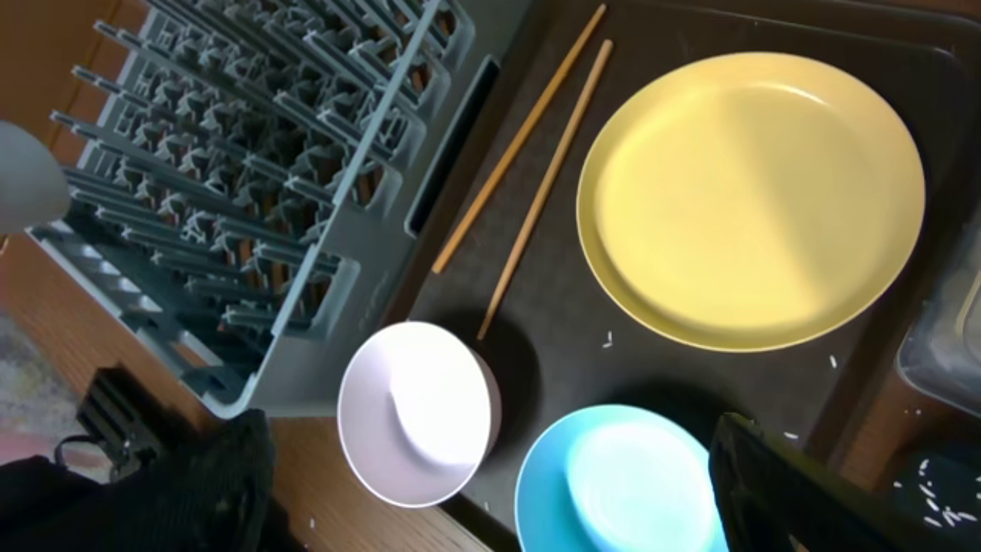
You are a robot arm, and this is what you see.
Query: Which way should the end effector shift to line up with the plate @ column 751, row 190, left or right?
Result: Right.
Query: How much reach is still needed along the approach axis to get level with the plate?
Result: 232mm.
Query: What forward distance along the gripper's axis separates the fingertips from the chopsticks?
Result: 290mm.
